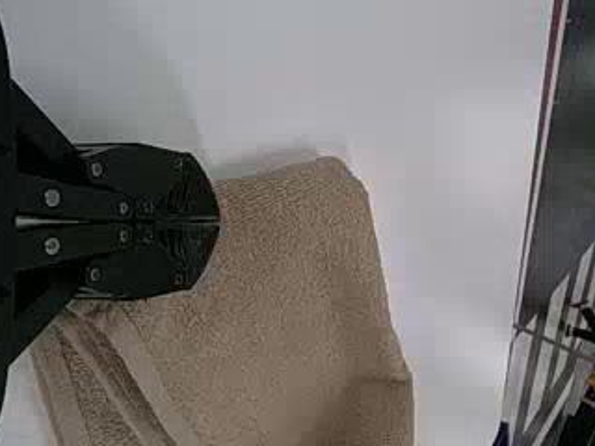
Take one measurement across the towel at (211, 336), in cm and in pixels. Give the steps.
Actual size: about 18.6 cm
Edges: (38, 375), (386, 297)
Size in pixels = sqrt((386 - 38)^2 + (375 - 297)^2) = 357 px
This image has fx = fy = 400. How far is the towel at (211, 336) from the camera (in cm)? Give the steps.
Depth = focal length * actual size / size in pixels = 400 * 18.6 / 357 = 20.8 cm
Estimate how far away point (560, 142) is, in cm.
310.4
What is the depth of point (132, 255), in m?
0.14
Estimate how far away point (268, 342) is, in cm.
23.6
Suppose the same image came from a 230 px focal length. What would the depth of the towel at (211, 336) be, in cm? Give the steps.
Depth = focal length * actual size / size in pixels = 230 * 18.6 / 357 = 12.0 cm
